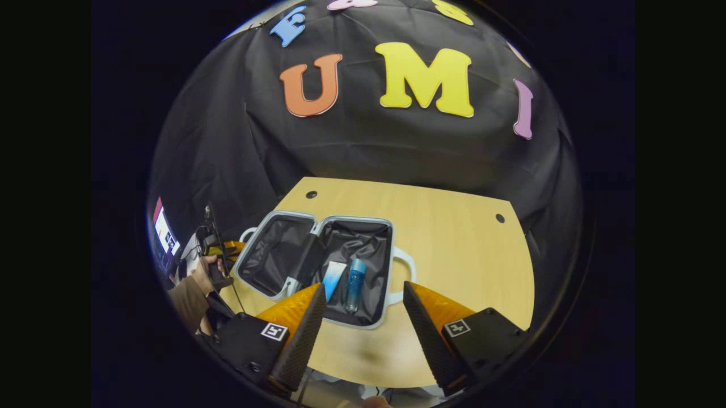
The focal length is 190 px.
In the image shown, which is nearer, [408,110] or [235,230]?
[408,110]

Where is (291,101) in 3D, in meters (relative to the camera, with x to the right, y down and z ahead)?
(-0.338, -0.545, 0.622)

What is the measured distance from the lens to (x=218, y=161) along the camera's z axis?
690mm

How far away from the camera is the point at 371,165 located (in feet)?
2.479

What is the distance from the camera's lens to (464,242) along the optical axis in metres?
0.490

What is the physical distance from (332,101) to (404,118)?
0.991ft

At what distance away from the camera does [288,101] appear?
0.625m

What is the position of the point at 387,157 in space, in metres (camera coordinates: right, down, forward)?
(0.097, -0.227, 0.699)

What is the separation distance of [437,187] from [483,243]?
0.354 meters

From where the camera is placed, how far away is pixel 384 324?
32.2 centimetres

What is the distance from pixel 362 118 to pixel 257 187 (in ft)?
2.642

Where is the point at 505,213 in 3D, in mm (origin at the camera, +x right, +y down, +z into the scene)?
(592, 40, 557)

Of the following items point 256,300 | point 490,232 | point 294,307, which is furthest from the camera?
point 490,232

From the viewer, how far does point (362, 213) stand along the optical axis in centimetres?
64.0

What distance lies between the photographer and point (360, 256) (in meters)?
0.474

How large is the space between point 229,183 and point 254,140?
326mm

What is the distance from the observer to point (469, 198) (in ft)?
2.139

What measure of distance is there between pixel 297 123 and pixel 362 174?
0.426 metres

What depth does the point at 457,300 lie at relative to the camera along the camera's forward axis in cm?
34.7

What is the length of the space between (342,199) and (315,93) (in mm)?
538

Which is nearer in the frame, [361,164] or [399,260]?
[399,260]

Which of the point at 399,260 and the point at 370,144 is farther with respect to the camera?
the point at 370,144

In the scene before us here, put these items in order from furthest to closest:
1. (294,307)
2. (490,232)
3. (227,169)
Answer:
1. (227,169)
2. (490,232)
3. (294,307)
